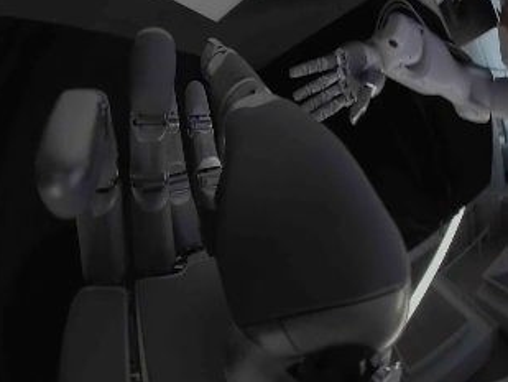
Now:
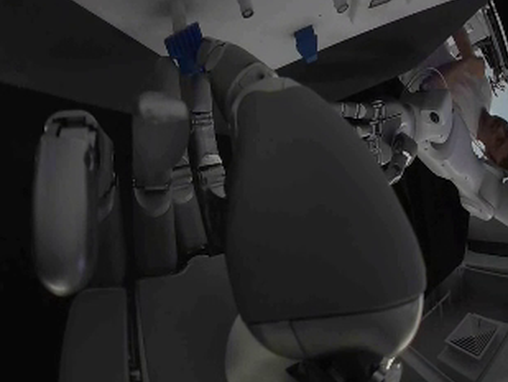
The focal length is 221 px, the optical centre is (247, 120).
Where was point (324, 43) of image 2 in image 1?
out of view
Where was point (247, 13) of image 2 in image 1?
out of view
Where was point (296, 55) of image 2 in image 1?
out of view
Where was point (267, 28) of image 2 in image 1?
out of view
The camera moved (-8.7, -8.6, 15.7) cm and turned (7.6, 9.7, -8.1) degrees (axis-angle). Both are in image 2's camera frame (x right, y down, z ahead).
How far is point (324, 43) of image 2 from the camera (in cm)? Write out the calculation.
In image 1: out of view, so can't triangulate
Estimated depth ≈ 23.8 cm
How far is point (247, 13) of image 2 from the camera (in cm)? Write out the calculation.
In image 1: out of view, so can't triangulate
Estimated depth ≈ 12.5 cm
